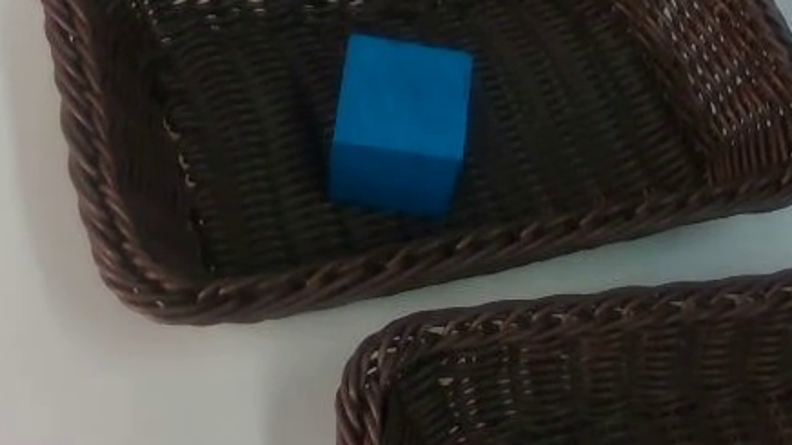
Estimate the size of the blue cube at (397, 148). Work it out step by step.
Physical size ≈ 6.7 cm
Opposite edges: (388, 208), (414, 43)
Size in pixels = √((414 - 388)² + (208 - 43)²) = 167 px
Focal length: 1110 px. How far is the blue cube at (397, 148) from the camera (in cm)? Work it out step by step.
Distance = focal length × physical size / size in pixels = 1110 × 6.7 / 167 = 44.5 cm
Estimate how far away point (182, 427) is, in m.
0.414
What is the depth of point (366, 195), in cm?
44.6
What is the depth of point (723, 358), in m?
0.435
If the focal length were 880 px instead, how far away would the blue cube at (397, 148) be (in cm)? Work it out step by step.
Distance = focal length × physical size / size in pixels = 880 × 6.7 / 167 = 35.3 cm
